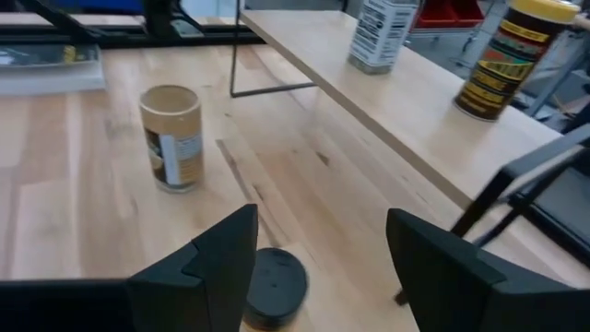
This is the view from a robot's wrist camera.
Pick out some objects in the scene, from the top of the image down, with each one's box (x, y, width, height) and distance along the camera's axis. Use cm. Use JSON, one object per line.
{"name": "glass jar with label", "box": [348, 0, 72, 75], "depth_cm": 30.0}
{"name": "wooden shelf", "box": [242, 10, 318, 198], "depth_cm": 29.3}

